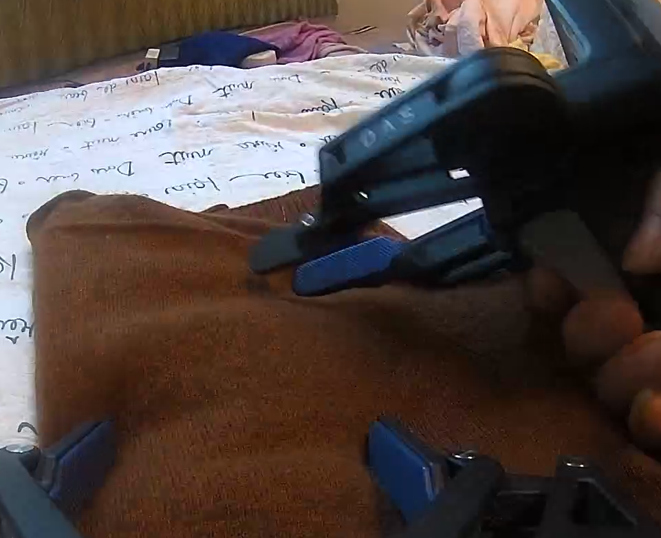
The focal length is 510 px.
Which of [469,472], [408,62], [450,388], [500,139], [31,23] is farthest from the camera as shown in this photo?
[31,23]

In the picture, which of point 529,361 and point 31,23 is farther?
point 31,23

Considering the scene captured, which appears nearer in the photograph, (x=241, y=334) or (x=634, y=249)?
(x=634, y=249)

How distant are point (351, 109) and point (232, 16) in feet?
4.305

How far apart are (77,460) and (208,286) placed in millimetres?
107

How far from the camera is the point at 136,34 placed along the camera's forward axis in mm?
1227

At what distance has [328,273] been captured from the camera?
191 millimetres

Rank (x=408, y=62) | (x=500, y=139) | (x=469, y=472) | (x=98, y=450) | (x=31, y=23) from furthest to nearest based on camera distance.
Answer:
(x=31, y=23) → (x=408, y=62) → (x=500, y=139) → (x=98, y=450) → (x=469, y=472)

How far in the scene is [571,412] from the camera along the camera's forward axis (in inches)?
6.10

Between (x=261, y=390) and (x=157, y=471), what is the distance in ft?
0.140

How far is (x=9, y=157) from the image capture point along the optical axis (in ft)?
1.285

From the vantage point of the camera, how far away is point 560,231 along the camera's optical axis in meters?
0.158

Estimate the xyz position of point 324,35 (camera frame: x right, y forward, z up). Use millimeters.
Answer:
(3, 1049, 512)

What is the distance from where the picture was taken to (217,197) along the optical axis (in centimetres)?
33.4

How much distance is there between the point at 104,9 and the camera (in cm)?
110.8

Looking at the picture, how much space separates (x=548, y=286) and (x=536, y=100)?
6.1 centimetres

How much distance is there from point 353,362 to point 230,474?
0.061m

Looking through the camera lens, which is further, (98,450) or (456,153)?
(456,153)

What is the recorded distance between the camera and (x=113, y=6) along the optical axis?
1.131 m

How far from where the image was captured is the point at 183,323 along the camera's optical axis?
17.3cm

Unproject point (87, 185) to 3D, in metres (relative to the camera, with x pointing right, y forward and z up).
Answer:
(-0.180, 0.351, 0.066)

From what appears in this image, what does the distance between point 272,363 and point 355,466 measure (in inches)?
1.84

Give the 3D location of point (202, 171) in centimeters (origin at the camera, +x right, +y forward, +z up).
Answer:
(-9.4, 37.1, 7.4)
